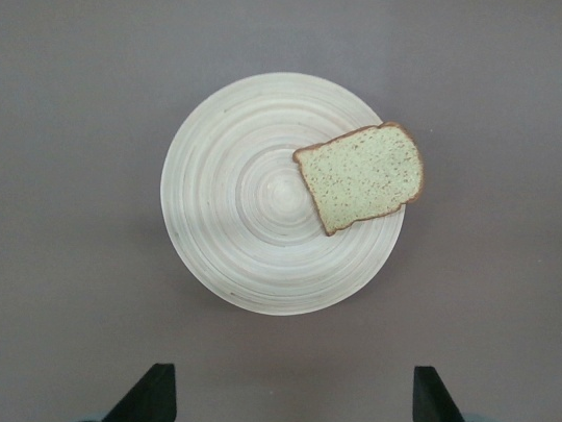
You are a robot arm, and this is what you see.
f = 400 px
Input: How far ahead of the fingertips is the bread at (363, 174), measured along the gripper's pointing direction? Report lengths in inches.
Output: 13.1 inches
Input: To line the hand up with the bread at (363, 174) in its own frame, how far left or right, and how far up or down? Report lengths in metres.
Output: 0.060 metres right, 0.090 metres up
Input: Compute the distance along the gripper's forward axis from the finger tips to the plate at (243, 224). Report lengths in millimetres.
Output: 361 millimetres
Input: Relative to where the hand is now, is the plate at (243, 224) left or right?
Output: left
